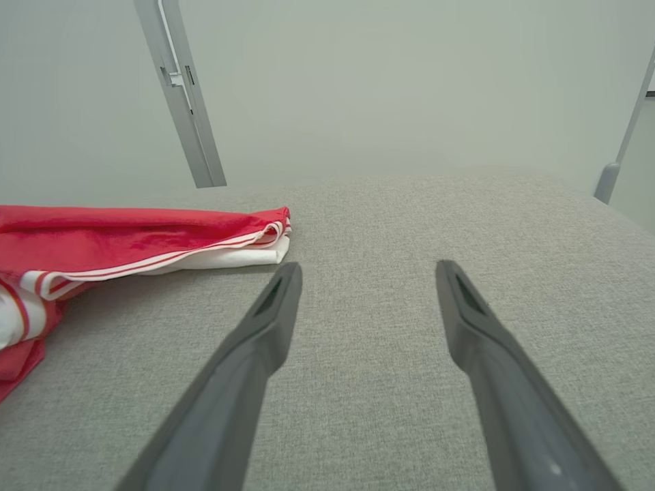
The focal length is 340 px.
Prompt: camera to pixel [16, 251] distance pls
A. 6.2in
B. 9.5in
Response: B

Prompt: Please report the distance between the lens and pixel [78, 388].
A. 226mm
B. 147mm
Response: A

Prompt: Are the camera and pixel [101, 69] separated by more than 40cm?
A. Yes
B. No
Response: A

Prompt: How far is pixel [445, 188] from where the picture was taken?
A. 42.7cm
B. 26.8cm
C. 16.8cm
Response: A

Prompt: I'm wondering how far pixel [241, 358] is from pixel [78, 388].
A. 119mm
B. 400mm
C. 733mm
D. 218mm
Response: D

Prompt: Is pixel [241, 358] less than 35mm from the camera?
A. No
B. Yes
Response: A

